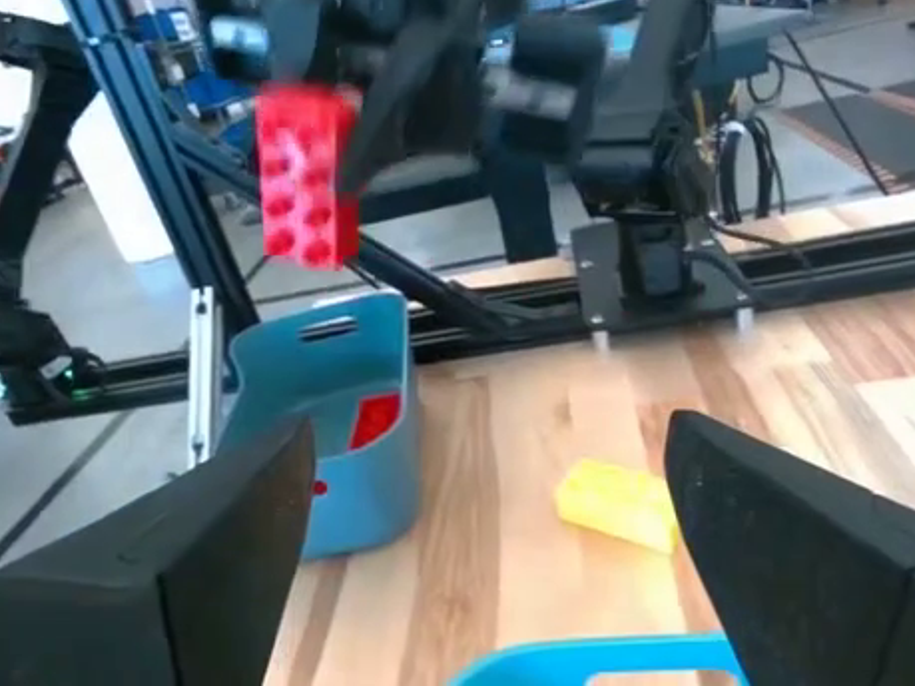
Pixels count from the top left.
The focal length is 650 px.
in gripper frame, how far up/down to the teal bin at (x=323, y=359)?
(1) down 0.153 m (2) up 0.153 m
1
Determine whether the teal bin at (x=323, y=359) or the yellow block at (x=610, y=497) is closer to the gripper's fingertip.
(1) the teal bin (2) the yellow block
2
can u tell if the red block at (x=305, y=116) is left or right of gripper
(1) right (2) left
2
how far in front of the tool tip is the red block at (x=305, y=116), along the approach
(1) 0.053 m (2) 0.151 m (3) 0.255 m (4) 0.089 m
2
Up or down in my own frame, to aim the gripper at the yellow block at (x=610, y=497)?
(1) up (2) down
2
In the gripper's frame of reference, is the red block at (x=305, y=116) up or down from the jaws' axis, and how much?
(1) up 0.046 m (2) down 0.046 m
1
